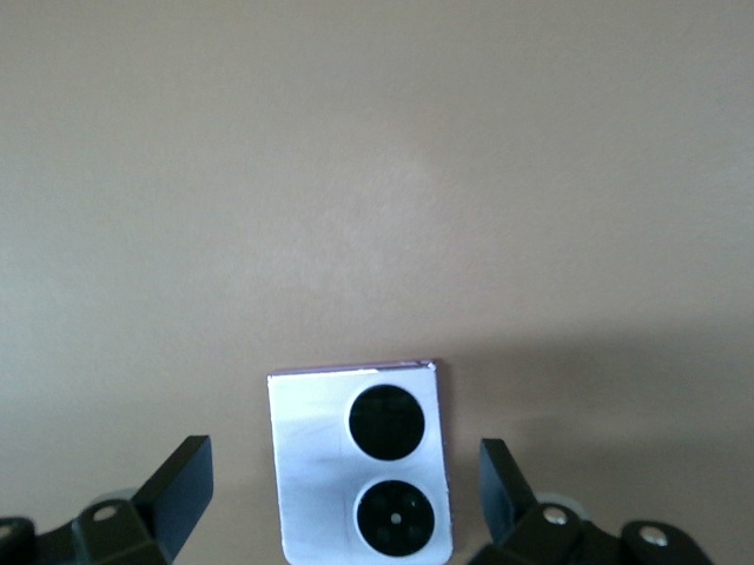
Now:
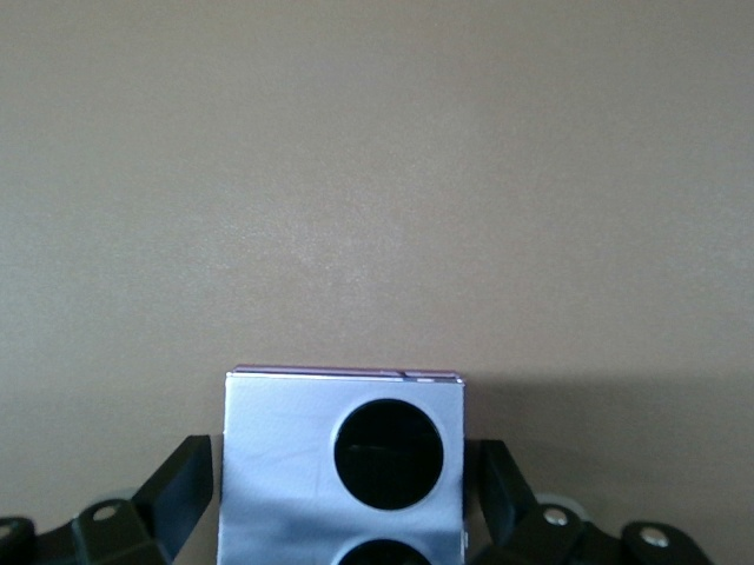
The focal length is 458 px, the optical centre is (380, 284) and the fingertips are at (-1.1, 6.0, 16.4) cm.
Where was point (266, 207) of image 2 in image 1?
[268, 242]
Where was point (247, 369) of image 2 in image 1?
[282, 372]
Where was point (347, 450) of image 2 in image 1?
[358, 421]
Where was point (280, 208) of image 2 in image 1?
[284, 243]
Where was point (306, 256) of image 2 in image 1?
[311, 279]
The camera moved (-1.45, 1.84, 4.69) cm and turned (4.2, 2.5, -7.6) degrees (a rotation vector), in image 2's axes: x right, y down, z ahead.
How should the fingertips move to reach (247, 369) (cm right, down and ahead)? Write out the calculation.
Same point in image 1: (282, 372)
Lens distortion: small
With the camera's turn undone = (282, 372) rotated by (-4.2, -2.5, 7.6) degrees = (246, 393)
Parallax in y = 393 − 369 = 24 px
Pixels from centre = 393 − 284 = 109 px
Depth = (focal length × move down − pixels from centre × move ahead) / parallax = (458 × 1.84 − 109 × 4.69) / 24 = (842.72 − 511.21) / 24 = 331.51 / 24 = 13.8 cm
Right of the camera = (x − centre x) × depth / focal length = (247 − 380) × 13.8 / 458 = -4.0 cm
Down from the camera = (y − centre y) × depth / focal length = (369 − 284) × 13.8 / 458 = 2.6 cm
Offset = (right, down, depth) − fingertips = (-4.0, 2.6, 13.8) − (-1.1, 6.0, 16.4) = (-2.9, -3.4, -2.6) cm
Between the fingers? no
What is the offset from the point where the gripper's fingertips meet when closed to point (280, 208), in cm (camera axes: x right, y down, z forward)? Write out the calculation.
Same point in image 1: (284, 243)
Lens distortion: small
With the camera's turn undone = (284, 243) rotated by (-4.2, -2.5, 7.6) degrees = (268, 263)
Parallax in y = 263 − 208 = 55 px
Pixels from centre = 263 − 284 = -21 px
Depth = (focal length × move down − pixels from centre × move ahead) / parallax = (458 × 1.84 − (-21) × 4.69) / 55 = (842.72 − (-98.49)) / 55 = 941.21 / 55 = 17.1 cm
Right of the camera = (x − centre x) × depth / focal length = (280 − 380) × 17.1 / 458 = -3.7 cm
Down from the camera = (y − centre y) × depth / focal length = (208 − 284) × 17.1 / 458 = -2.8 cm
Offset = (right, down, depth) − fingertips = (-3.7, -2.8, 17.1) − (-1.1, 6.0, 16.4) = (-2.6, -8.8, 0.7) cm
Between the fingers? no
